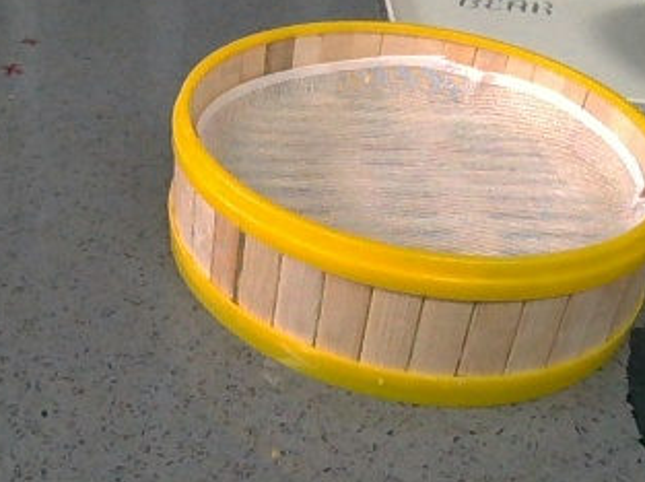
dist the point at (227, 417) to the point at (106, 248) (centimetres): 11.1
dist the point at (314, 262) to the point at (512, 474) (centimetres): 9.9
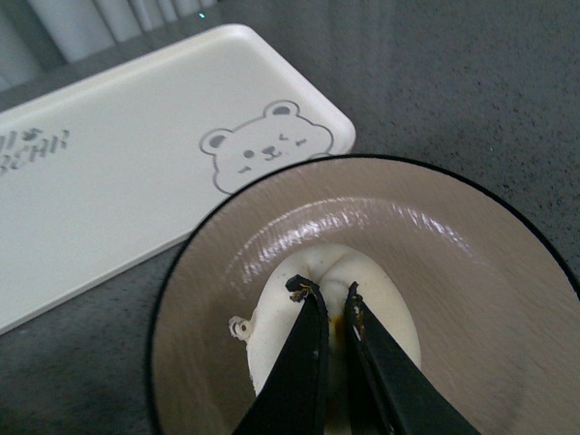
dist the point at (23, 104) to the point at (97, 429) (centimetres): 38.0
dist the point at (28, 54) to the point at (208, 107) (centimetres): 25.3
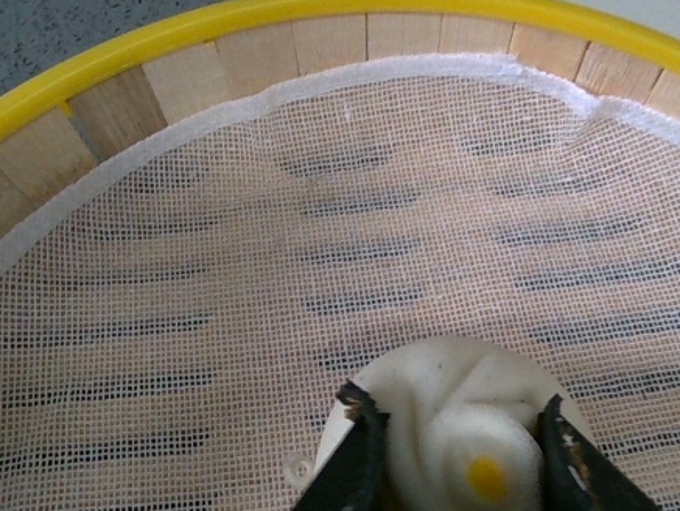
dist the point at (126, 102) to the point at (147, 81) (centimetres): 0.6
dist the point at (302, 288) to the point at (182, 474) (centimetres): 4.6
